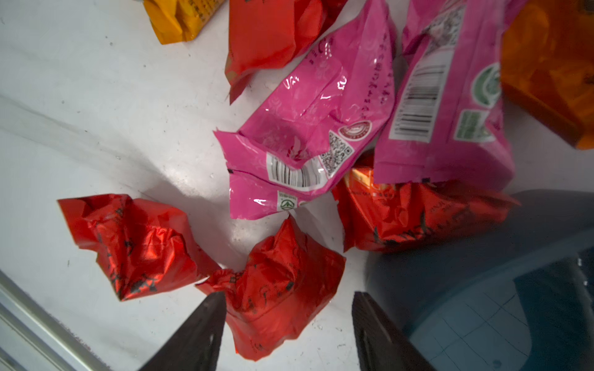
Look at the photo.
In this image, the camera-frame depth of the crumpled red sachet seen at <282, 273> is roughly 0.107 m.
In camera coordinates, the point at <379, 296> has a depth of 0.110 m.
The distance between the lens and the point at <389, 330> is 0.069 m.
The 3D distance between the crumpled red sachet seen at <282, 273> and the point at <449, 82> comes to 0.107 m.
